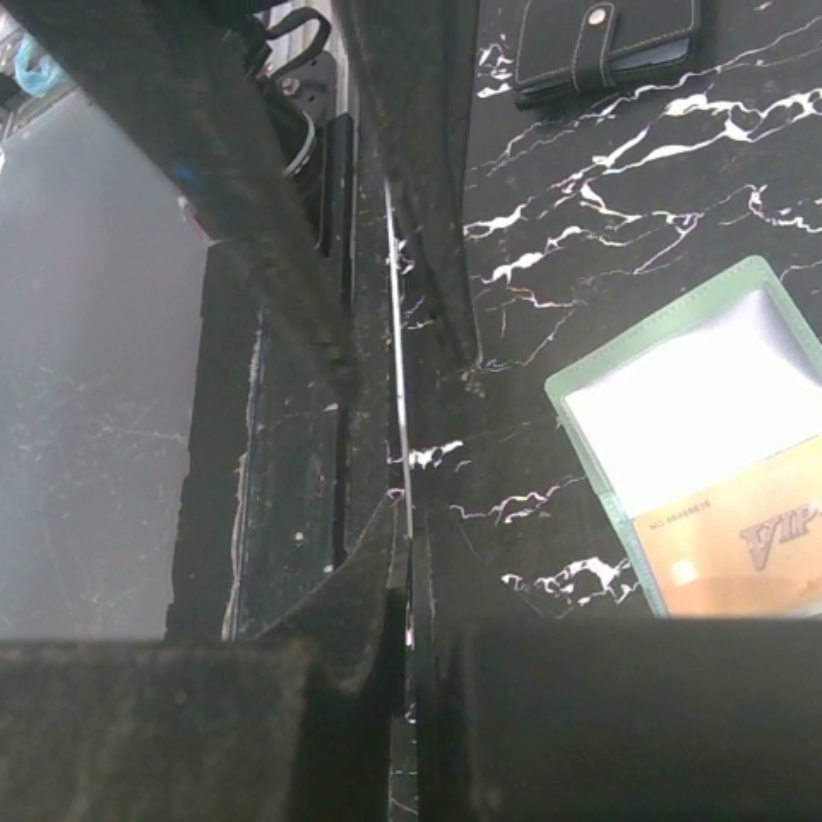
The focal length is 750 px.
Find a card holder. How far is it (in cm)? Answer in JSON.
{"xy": [596, 43], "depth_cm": 39.6}
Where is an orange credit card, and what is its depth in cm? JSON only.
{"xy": [793, 540], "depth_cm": 26.5}
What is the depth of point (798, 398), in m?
0.279
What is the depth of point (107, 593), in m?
0.474
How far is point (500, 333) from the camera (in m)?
0.387
